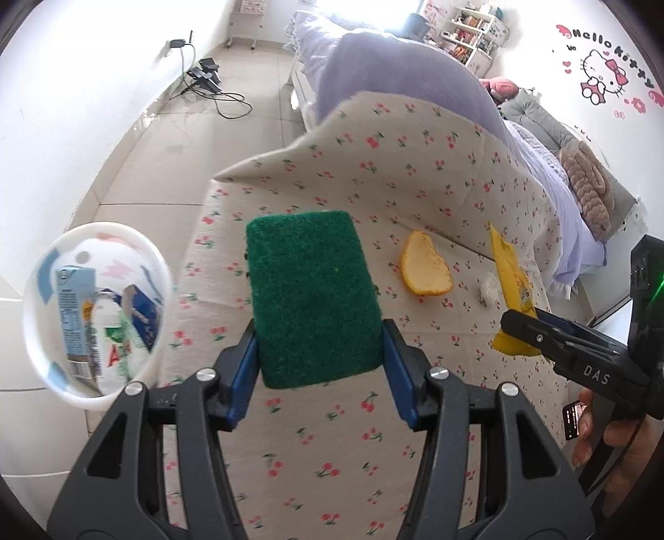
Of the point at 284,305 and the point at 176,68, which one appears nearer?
the point at 284,305

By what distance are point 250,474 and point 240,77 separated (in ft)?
5.857

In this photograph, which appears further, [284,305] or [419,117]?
[419,117]

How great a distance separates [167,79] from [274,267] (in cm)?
129.3

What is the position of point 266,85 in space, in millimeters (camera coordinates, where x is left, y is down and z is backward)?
(326, -1046, -1237)

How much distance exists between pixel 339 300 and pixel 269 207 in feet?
0.579

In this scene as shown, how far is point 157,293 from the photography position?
0.280 meters

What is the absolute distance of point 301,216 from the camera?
0.425 ft

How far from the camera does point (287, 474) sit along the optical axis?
13.3 cm

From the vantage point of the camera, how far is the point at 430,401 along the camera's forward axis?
0.068 metres

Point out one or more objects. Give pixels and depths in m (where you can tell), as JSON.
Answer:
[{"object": "phone", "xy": [574, 420]}, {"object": "orange peel", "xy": [425, 270], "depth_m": 0.258}, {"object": "wrapper", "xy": [508, 274], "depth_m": 0.167}, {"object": "green-topped yellow sponge", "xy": [309, 291], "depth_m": 0.111}, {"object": "cherry-print cloth", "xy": [415, 175], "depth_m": 0.243}, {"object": "purple cover", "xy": [394, 71], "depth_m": 0.211}]

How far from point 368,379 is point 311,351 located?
119 millimetres

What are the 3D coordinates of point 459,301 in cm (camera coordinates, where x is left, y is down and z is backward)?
(-16.7, 4.8, -27.4)

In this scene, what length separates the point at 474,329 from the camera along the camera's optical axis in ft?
0.848

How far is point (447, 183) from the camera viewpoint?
247 millimetres

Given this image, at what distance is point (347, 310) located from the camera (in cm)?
11.0

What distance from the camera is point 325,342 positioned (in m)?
0.103

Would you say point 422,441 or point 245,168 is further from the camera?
point 245,168
